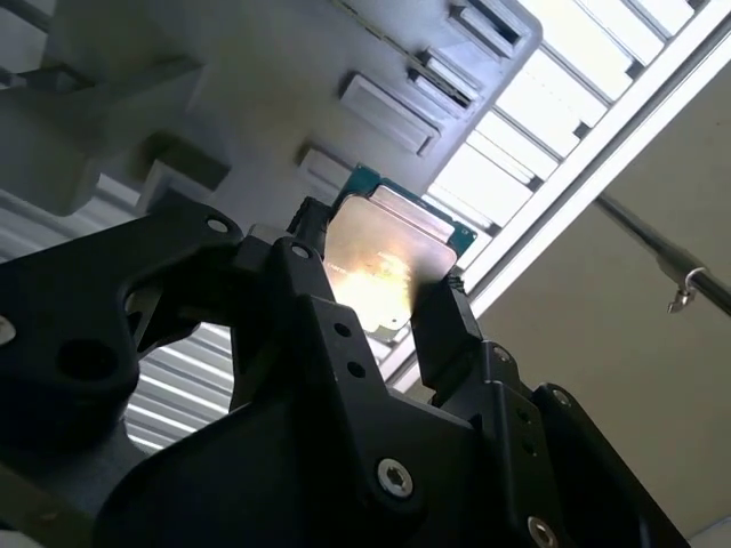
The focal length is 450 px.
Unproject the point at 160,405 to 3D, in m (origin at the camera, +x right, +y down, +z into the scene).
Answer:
(-0.178, 0.115, 0.390)

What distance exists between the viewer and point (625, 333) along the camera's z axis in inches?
56.53

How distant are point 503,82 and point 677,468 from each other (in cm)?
221.1

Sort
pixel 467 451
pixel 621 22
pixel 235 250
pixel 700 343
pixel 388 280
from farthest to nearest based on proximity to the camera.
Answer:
pixel 700 343 > pixel 621 22 > pixel 388 280 > pixel 235 250 > pixel 467 451

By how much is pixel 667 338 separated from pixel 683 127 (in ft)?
2.266

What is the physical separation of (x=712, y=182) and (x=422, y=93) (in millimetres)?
1299

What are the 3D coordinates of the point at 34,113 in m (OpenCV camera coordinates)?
(-0.091, -0.044, 0.124)

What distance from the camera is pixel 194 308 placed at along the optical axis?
10.1cm

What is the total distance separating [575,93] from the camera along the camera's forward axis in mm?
260

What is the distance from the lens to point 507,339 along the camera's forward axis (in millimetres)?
1445

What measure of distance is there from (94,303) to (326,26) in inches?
8.36

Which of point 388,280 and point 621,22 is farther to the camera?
point 621,22

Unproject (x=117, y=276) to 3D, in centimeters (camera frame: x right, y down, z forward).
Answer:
(-4.2, 0.1, 7.7)

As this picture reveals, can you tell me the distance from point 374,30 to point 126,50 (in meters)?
0.132

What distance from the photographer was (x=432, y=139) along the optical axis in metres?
0.262

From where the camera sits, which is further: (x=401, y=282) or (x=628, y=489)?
(x=401, y=282)

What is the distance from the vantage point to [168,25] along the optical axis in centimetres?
23.2

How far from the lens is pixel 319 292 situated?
95 millimetres

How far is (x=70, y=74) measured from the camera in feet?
0.789

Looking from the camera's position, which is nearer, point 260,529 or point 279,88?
point 260,529

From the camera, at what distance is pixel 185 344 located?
1.163ft

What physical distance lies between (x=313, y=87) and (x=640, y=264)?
133.9 centimetres

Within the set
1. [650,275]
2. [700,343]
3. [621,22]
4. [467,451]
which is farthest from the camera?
[700,343]
